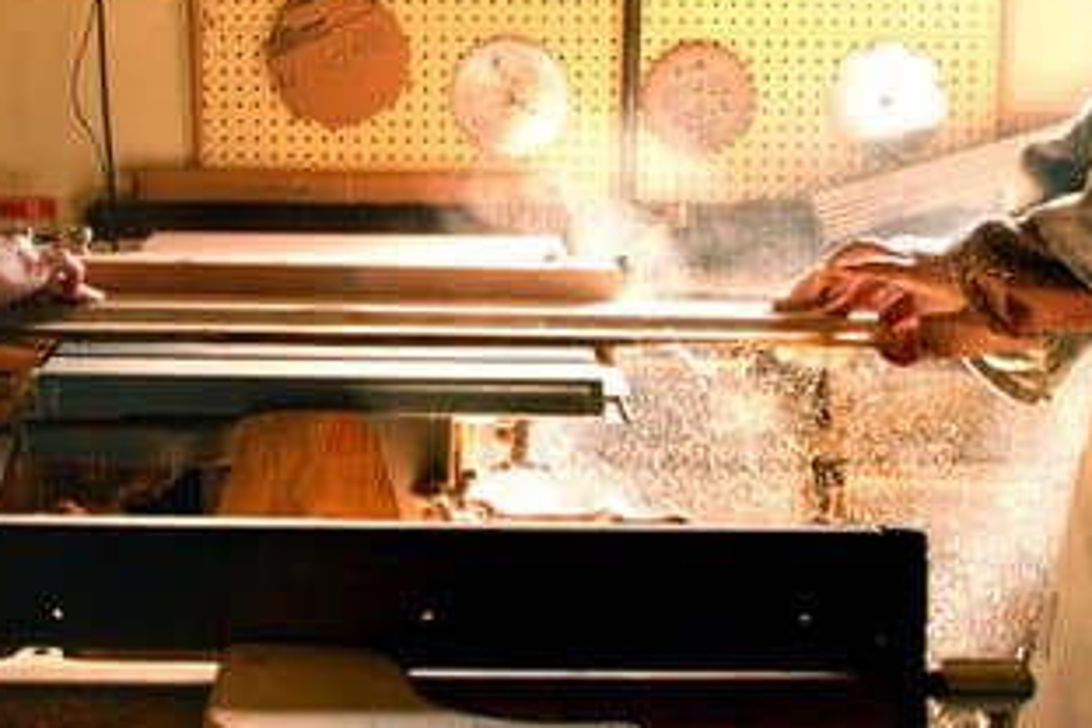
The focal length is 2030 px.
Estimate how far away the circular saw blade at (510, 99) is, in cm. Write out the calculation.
Edge pixels: (511, 37), (511, 160)
Real span: about 20.0 cm
Span in pixels = 160 - 37 = 123 px
Depth = focal length * real span / span in pixels = 2030 * 20.0 / 123 = 330.1 cm
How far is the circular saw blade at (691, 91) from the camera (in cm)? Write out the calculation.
Edge pixels: (639, 98), (758, 98)
Real span: about 19.2 cm
Span in pixels = 758 - 639 = 119 px
Depth = focal length * real span / span in pixels = 2030 * 19.2 / 119 = 327.5 cm
